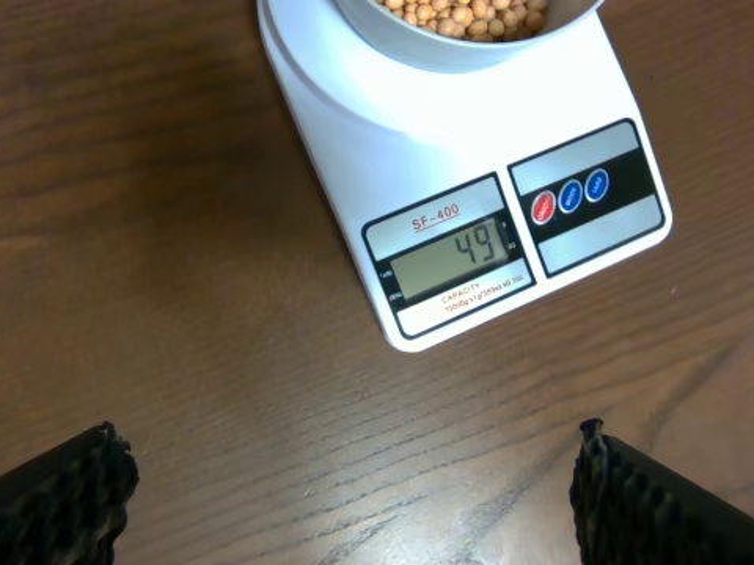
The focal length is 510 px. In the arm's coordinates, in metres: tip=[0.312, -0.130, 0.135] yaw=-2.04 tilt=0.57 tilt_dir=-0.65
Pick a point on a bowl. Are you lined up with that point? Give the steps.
Bowl: at (439, 54)
Spot straight below the gripper: (318, 386)
Gap right in the picture ~ 0.035 m
Gap up in the picture ~ 0.120 m
Picture right, in the arm's axes = (cos(yaw), sin(yaw)) = (cos(-2.04), sin(-2.04)) = (-0.452, -0.892)
Picture up, in the arm's axes = (-sin(yaw), cos(yaw)) = (0.892, -0.452)
Move = gap right * picture right + gap up * picture up = 0.035 * (-0.452, -0.892) + 0.120 * (0.892, -0.452) = (0.091, -0.085) m
New position = tip + move = (0.312, -0.130) + (0.091, -0.085) = (0.403, -0.215) m
Distance to move = sqrt(0.091**2 + (-0.085)**2) = 0.125 m
Lined up (within 0.02 m)? 0.125 >= 0.02, so no
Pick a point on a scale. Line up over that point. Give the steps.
Scale: at (487, 171)
Spot straight below the gripper: (318, 386)
Gap right in the picture ~ 0.071 m
Gap up in the picture ~ 0.098 m
Picture right, in the arm's axes = (cos(yaw), sin(yaw)) = (cos(-2.04), sin(-2.04)) = (-0.452, -0.892)
Picture up, in the arm's axes = (-sin(yaw), cos(yaw)) = (0.892, -0.452)
Move = gap right * picture right + gap up * picture up = 0.071 * (-0.452, -0.892) + 0.098 * (0.892, -0.452) = (0.055, -0.108) m
New position = tip + move = (0.312, -0.130) + (0.055, -0.108) = (0.367, -0.238) m
Distance to move = sqrt(0.055**2 + (-0.108)**2) = 0.121 m
Already lined up (within 0.02 m)? 0.121 >= 0.02, so no
